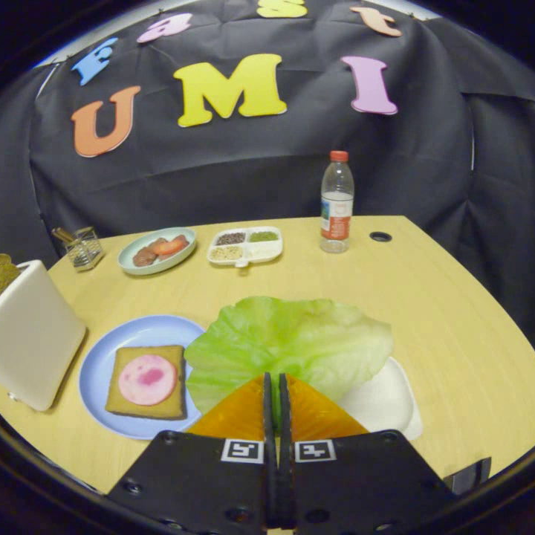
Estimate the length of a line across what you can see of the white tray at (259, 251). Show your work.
Physical span ≈ 16.6 cm
Edges: (208, 249), (282, 244)
Span in the image = √((282 - 208)² + (249 - 244)²) = 74 px
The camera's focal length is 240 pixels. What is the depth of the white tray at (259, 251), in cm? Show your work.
Distance from the camera = focal length · physical span / span in the image = 240 · 16.6 / 74 = 53.8 cm
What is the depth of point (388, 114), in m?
0.580
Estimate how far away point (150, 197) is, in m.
0.706
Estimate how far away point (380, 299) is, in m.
0.369
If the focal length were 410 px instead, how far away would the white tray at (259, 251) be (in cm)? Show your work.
Distance from the camera = focal length · physical span / span in the image = 410 · 16.6 / 74 = 92.0 cm
